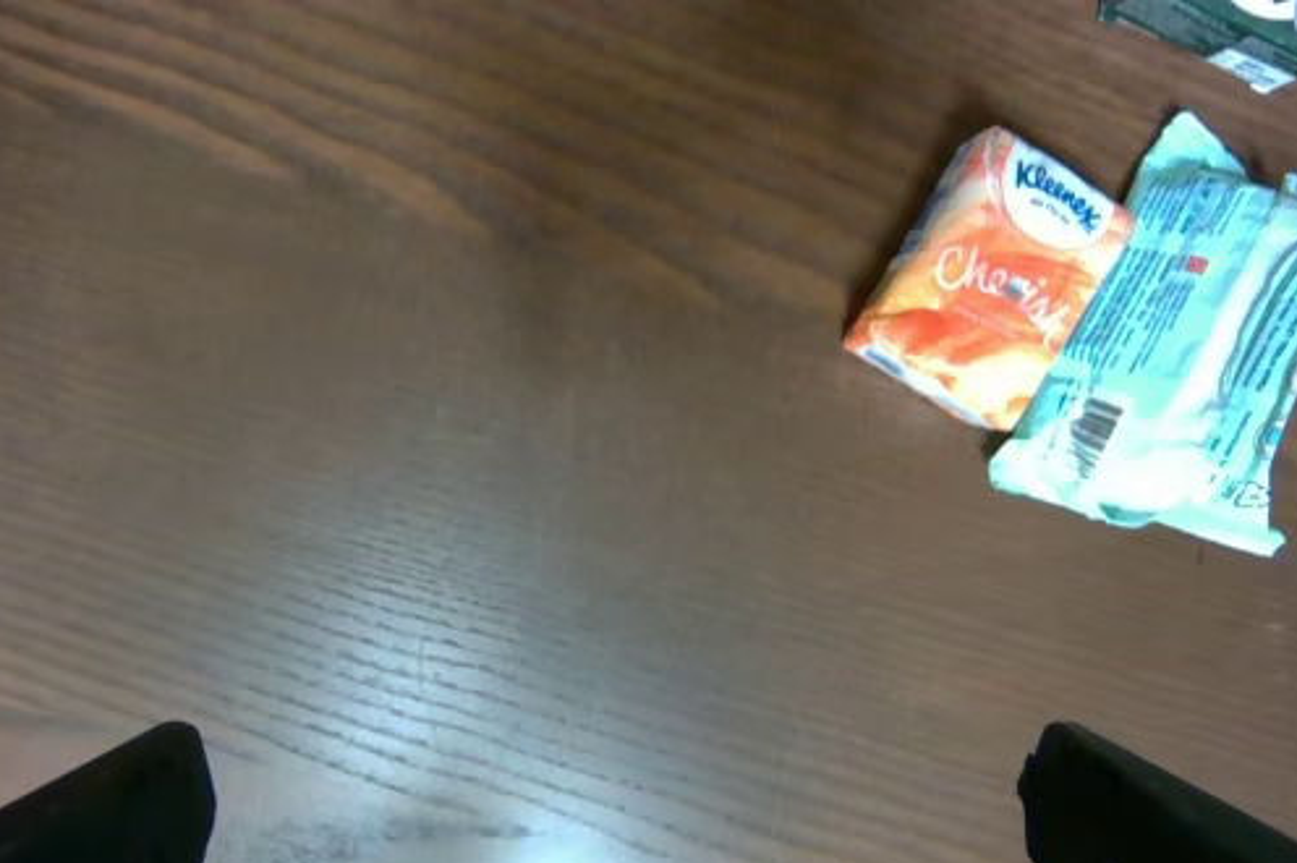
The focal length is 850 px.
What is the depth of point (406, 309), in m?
0.260
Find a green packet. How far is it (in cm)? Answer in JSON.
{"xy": [1141, 445], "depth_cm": 24.8}
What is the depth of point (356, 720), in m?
0.270
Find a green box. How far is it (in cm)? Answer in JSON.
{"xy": [1269, 40], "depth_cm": 24.8}
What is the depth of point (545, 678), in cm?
27.4
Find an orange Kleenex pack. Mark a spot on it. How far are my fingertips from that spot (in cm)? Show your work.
Where the fingertips would meet: pixel (600, 773), depth ≈ 9.5 cm
Orange Kleenex pack: pixel (966, 322), depth ≈ 24.3 cm
Forward = object depth - fingertip depth = 24.3 - 9.5 = 14.8 cm
Right of the fingertips ≈ 10.4 cm
Down from the fingertips ≈ -7.7 cm
Distance = √(forward² + right² + down²) = √(14.8² + 10.4² + (-7.7)²) = 19.7 cm
